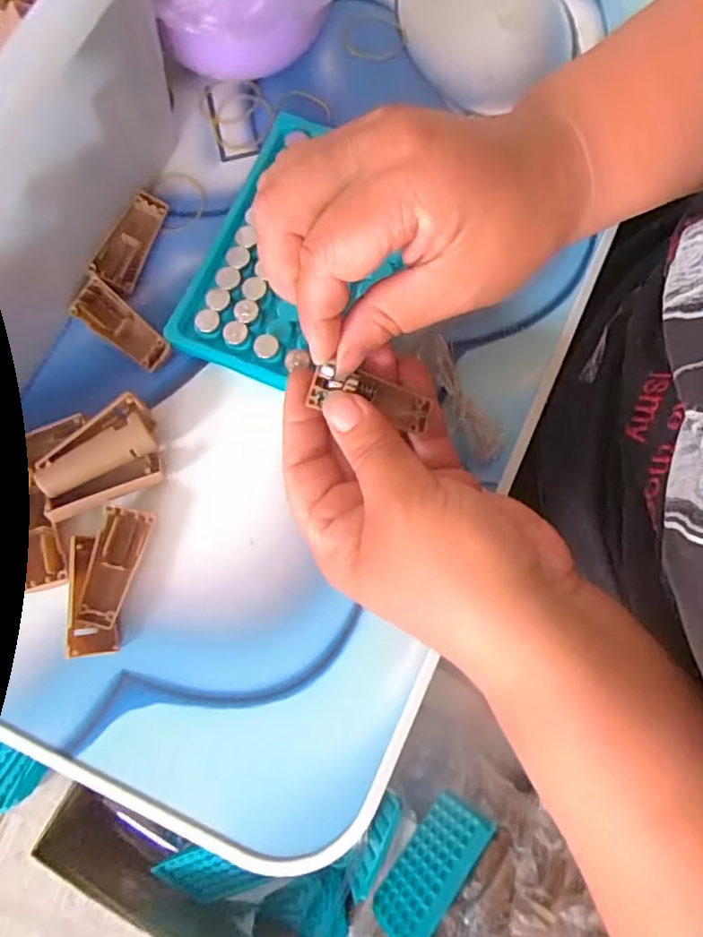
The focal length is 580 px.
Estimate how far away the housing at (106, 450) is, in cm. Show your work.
Opposite edges: (34, 482), (156, 432)
Physical span: about 5.7 cm
Span in the image = sqrt((156 - 34)^2 + (482 - 432)^2) = 132 px
Distance from the camera = focal length * physical span / span in the image = 580 * 5.7 / 132 = 25.0 cm
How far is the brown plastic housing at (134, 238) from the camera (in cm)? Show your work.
Opposite edges: (153, 195), (108, 286)
Physical span: about 4.9 cm
Span in the image = sqrt((153 - 108)^2 + (286 - 195)^2) = 102 px
Distance from the camera = focal length * physical span / span in the image = 580 * 4.9 / 102 = 27.9 cm
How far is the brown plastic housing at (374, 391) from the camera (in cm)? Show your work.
Opposite edges: (311, 382), (429, 415)
Physical span: about 4.9 cm
Span in the image = sqrt((429 - 311)^2 + (415 - 382)^2) = 123 px
Distance from the camera = focal length * physical span / span in the image = 580 * 4.9 / 123 = 23.1 cm
